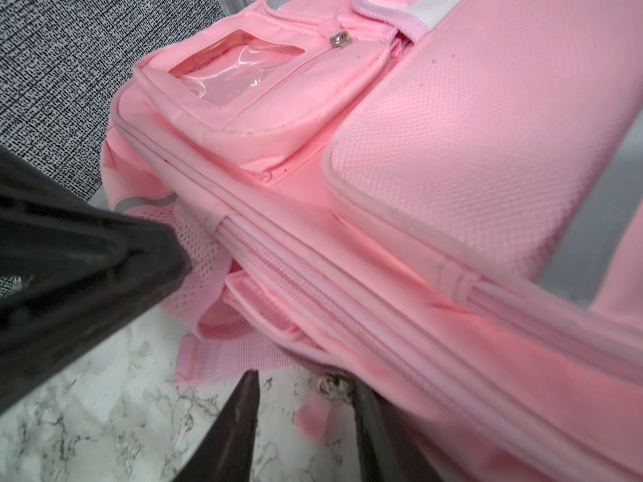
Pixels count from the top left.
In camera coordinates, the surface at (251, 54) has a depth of 19cm.
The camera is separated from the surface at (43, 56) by 28cm.
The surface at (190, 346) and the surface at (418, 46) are 19cm apart.
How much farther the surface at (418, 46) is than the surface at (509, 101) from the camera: 3cm.
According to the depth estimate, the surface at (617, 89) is 9cm from the camera.
